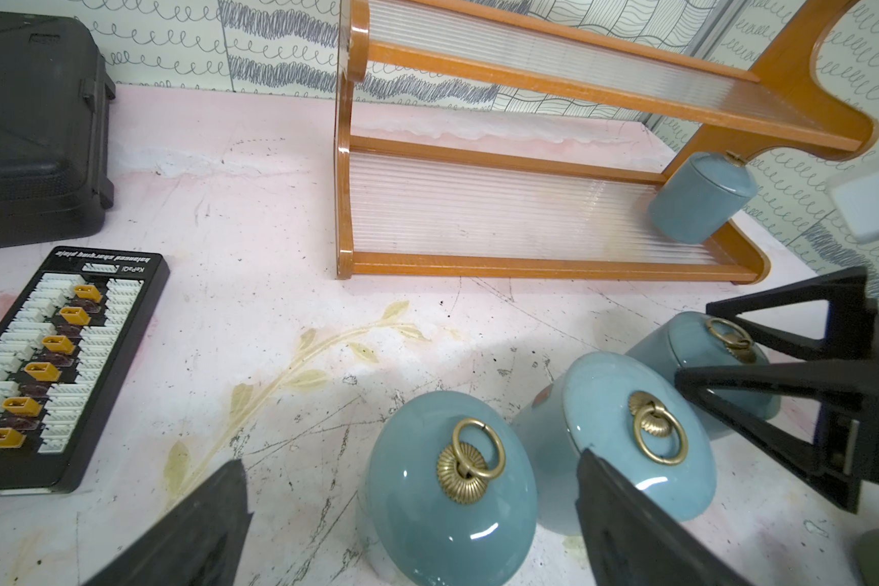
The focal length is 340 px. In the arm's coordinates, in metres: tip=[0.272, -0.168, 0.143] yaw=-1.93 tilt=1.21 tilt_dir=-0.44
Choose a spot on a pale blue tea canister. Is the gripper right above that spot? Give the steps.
Pale blue tea canister: at (446, 496)
Spot straight below the gripper: (386, 519)
Offset right in the image ~ 0.021 m
Offset up in the image ~ 0.006 m
Image right, in the arm's axes = (cos(yaw), sin(yaw)) = (cos(-1.93), sin(-1.93)) = (-0.352, -0.936)
Image up, in the arm's axes = (-sin(yaw), cos(yaw)) = (0.936, -0.352)
Move = offset right * image right + offset up * image up = 0.021 * (-0.352, -0.936) + 0.006 * (0.936, -0.352) = (-0.002, -0.022) m
Target = tip + move = (0.272, -0.168) + (-0.002, -0.022) = (0.270, -0.190) m
Distance to move = sqrt((-0.002)**2 + (-0.022)**2) = 0.022 m
Lined up (within 0.02 m)? 0.022 >= 0.02, so no
